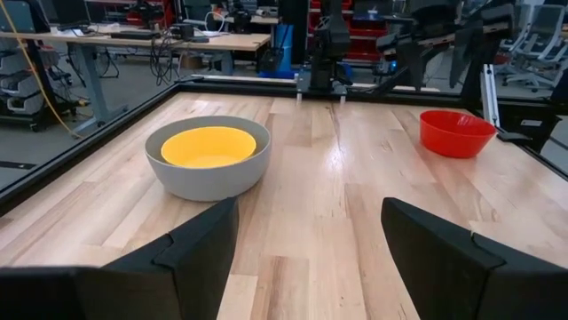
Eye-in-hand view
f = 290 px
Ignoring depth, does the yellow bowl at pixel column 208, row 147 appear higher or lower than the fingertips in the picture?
The yellow bowl at pixel column 208, row 147 is higher in the picture.
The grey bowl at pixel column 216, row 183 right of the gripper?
no
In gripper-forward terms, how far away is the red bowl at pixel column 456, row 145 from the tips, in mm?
About 349 mm along the axis.
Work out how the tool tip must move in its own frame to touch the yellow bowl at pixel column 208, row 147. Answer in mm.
In gripper coordinates, the offset from the fingertips to the yellow bowl at pixel column 208, row 147 is 126 mm to the left, 67 mm down and 306 mm forward.
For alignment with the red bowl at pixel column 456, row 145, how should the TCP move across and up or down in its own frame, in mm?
To center the red bowl at pixel column 456, row 145 on the tool axis, the gripper moves 265 mm to the right and 77 mm down.
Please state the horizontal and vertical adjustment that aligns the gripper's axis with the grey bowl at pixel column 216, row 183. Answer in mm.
To center the grey bowl at pixel column 216, row 183 on the tool axis, the gripper moves 90 mm to the left and 78 mm down.
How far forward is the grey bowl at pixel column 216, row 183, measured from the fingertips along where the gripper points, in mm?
About 201 mm.
